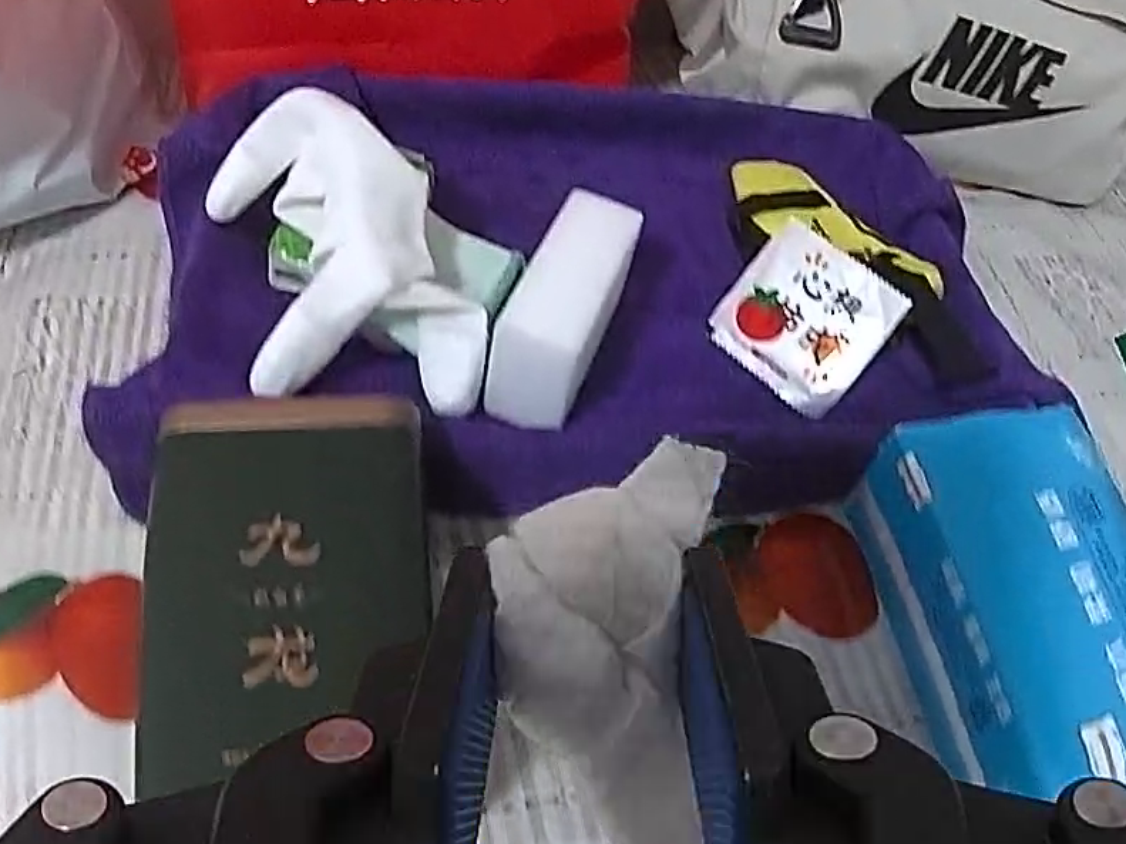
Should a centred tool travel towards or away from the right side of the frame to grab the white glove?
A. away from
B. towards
A
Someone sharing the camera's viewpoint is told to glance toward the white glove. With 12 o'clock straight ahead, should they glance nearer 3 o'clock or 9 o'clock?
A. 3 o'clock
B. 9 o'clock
B
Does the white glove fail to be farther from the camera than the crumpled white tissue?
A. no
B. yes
A
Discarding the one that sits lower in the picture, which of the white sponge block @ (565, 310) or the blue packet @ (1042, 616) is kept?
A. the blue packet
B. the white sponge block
B
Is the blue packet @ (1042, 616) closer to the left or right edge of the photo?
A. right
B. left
A
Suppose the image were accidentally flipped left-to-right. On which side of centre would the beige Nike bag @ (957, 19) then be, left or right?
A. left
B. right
A
